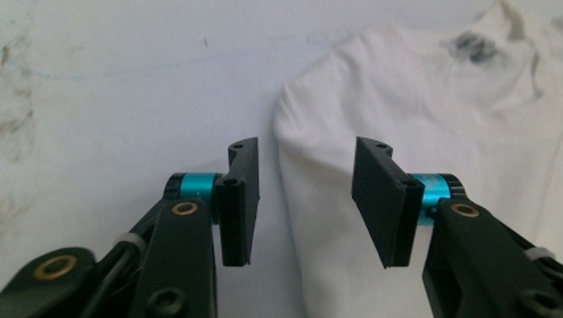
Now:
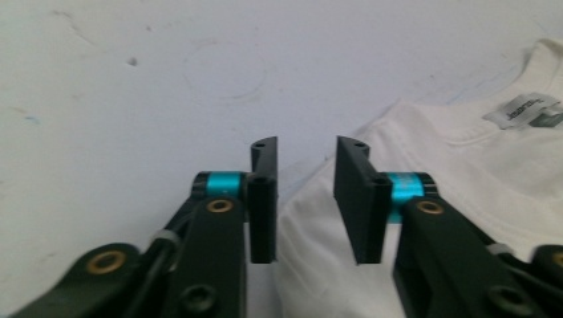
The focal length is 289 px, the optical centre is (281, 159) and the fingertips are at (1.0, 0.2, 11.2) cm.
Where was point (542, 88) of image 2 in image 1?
[487, 35]
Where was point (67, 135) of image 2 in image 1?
out of view
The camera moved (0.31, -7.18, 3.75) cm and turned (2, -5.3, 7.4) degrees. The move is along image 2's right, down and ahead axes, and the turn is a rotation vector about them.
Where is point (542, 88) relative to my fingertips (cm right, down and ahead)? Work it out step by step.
Match in image 1: (487, 35)
Lens distortion: small
With the camera's turn undone = (487, 35) rotated by (-2, 5.3, -7.4) degrees = (508, 10)
Parallax in y = 10 - 88 = -78 px
Pixels from centre = 10 - 159 = -149 px
Depth = (focal length × move down - pixels from centre × move ahead) / parallax = (289 × (-7.18) - (-149) × 3.75) / (-78) = (-2075.02 - (-558.75)) / (-78) = -1516.27 / (-78) = 19.4 cm
Right of the camera ≈ 17.7 cm
Down from the camera ≈ -4.8 cm
Offset = (right, down, depth) - fingertips = (17.7, -4.8, 19.4) - (1.0, 0.2, 11.2) = (16.7, -5.0, 8.2) cm
Would the fingertips close on that exact spot? no
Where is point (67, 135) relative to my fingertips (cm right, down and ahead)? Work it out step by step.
Match in image 1: out of view, so can't triangulate
Depth ≈ 13.9 cm
Right of the camera = (x - centre x) × depth / focal length = (67 - 281) × 13.9 / 289 = -10.3 cm
Down from the camera = (y - centre y) × depth / focal length = (135 - 159) × 13.9 / 289 = -1.2 cm
Offset = (right, down, depth) - fingertips = (-10.3, -1.2, 13.9) - (1.0, 0.2, 11.2) = (-11.3, -1.4, 2.7) cm
Would the fingertips close on that exact spot? no
